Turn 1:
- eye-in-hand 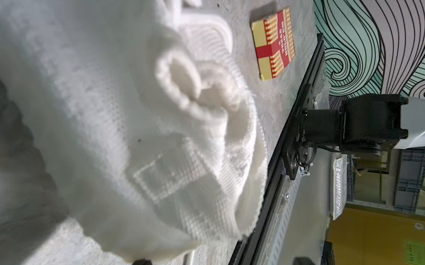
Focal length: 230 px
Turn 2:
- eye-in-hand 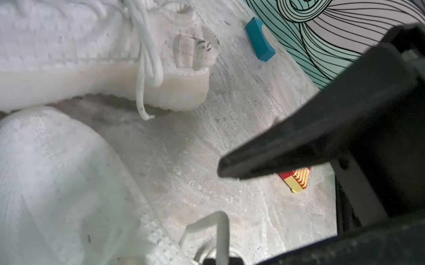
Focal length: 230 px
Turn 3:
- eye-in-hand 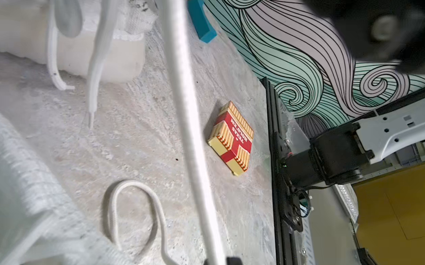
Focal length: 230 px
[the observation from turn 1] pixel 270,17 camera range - 11 inches
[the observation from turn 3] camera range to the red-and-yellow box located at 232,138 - 12 inches
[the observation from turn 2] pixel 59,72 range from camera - 5 inches
